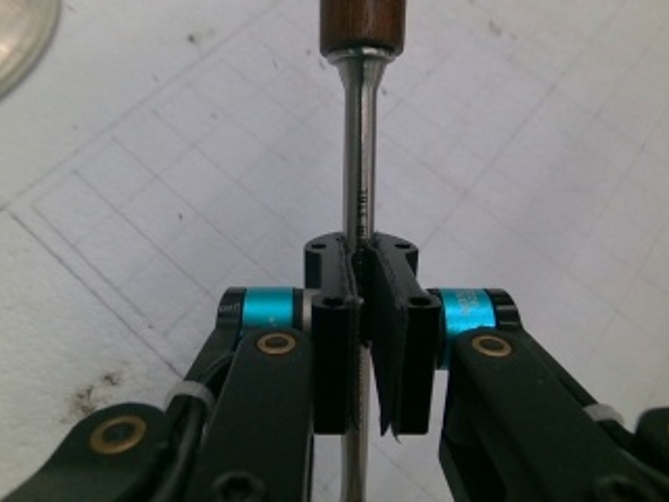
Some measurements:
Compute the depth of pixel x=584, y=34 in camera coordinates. about 23.4 cm
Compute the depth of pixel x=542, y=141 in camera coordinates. about 20.4 cm
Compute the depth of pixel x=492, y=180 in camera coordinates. about 19.2 cm
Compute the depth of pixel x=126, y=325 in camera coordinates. about 15.1 cm
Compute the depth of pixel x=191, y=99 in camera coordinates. about 18.8 cm
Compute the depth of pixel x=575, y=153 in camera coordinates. about 20.4 cm
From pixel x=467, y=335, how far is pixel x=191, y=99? about 15.9 cm
